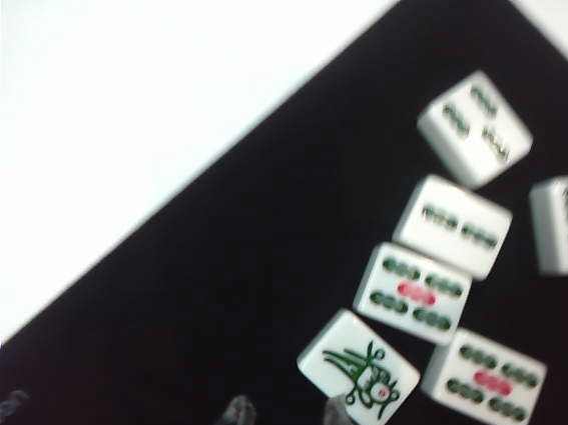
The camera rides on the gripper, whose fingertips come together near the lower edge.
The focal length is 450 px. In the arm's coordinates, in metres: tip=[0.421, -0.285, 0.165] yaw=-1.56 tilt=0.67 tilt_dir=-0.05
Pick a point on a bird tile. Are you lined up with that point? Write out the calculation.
Bird tile: pixel (359, 371)
Going straight down, the gripper lands at: (294, 362)
Gap right in the picture: about 0.028 m
Gap up in the picture: about -0.001 m
Picture right, in the arm's axes = (cos(yaw), sin(yaw)) = (cos(-1.56), sin(-1.56)) = (0.011, -1.000)
Picture up, in the arm's axes = (-sin(yaw), cos(yaw)) = (1.000, 0.011)
Move = gap right * picture right + gap up * picture up = 0.028 * (0.011, -1.000) + (-0.001) * (1.000, 0.011) = (-0.001, -0.028) m
New position = tip + move = (0.421, -0.285) + (-0.001, -0.028) = (0.420, -0.313) m
Length of the move = sqrt((-0.001)^2 + (-0.028)^2) = 0.028 m
Lined up (within 0.02 m)? 0.028 >= 0.02, so no
